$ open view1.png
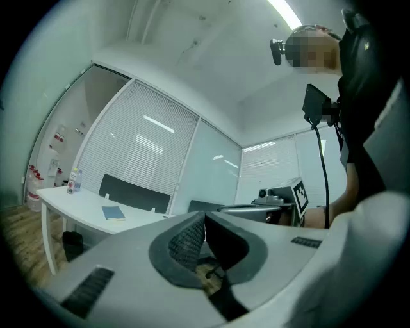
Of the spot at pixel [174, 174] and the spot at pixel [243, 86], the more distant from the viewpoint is the spot at pixel [243, 86].
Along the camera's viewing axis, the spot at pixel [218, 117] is 1.89 metres out.
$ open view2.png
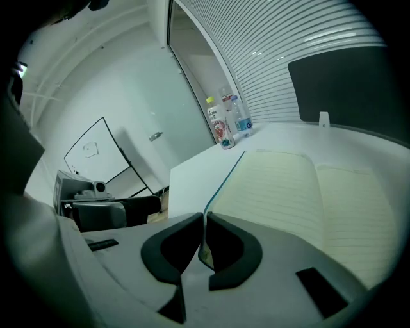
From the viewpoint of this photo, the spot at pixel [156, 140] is 1.32 metres away.
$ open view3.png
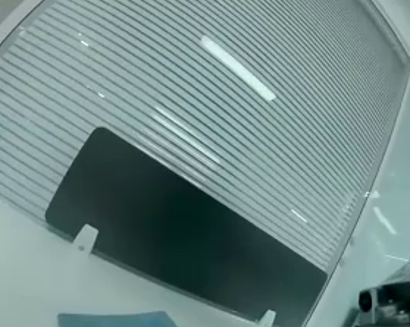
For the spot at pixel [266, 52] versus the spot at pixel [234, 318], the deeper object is the spot at pixel [266, 52].
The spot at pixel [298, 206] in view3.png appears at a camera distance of 0.64 metres.
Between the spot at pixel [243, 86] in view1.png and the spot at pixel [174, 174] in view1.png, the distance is 2.72 metres.
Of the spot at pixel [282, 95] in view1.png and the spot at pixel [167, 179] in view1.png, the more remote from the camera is the spot at pixel [282, 95] in view1.png.
